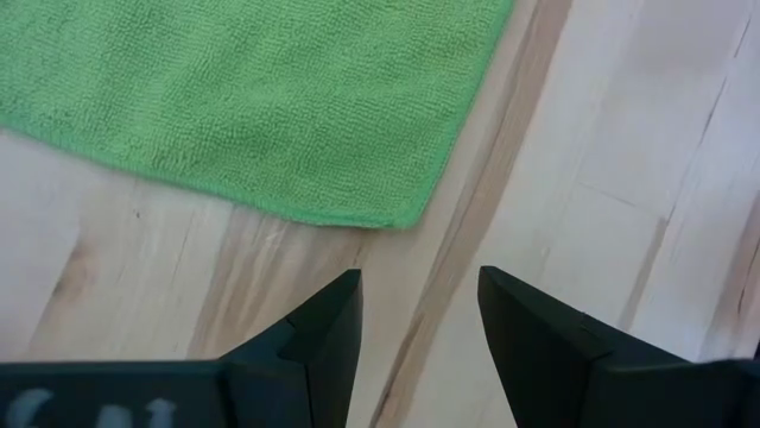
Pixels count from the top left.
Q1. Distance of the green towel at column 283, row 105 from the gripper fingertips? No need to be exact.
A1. Around 0.09 m, I'd say.

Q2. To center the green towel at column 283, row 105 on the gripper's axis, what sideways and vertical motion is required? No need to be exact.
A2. Move the gripper 0.05 m left and 0.05 m up.

